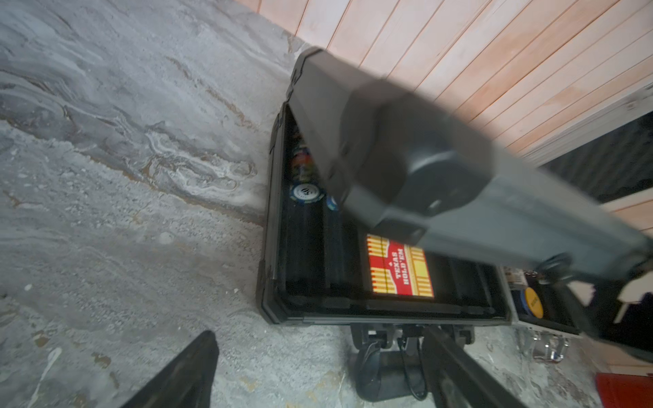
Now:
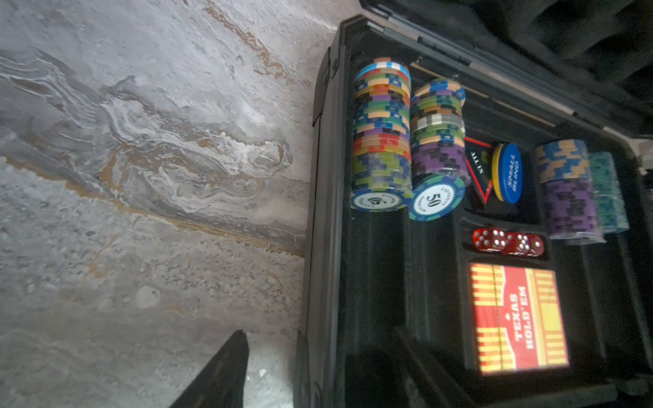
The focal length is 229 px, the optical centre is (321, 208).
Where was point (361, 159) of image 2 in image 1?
[295, 167]
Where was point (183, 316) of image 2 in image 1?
[187, 251]
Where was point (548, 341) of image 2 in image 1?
[419, 282]
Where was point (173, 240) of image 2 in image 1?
[183, 209]
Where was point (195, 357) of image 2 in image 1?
[194, 275]
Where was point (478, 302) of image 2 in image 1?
[370, 253]
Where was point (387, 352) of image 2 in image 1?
[315, 280]
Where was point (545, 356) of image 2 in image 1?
[417, 290]
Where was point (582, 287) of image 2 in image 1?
[443, 256]
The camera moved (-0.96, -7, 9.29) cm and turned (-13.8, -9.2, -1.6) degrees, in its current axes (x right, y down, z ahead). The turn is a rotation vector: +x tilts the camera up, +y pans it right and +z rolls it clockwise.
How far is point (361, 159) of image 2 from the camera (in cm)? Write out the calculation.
In image 1: (295, 167)
Lens distortion: small
Without the rotation = (295, 167) rotated by (13.8, 9.2, 1.6) degrees = (334, 106)
Disparity in y = 106 - 159 = -53 px
Pixels from centre = 106 - 208 = -102 px
Depth = (focal length · move down - pixels from centre · move ahead) / disparity = (229 · (-7) - (-102) · 9.29) / (-53) = (-1603 - (-947.58)) / (-53) = -655.42 / (-53) = 12.4 cm
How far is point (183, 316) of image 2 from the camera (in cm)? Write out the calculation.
In image 1: (187, 251)
Lens distortion: small, but non-square pixels can throw off triangulation
Estimated depth ≈ 11.8 cm
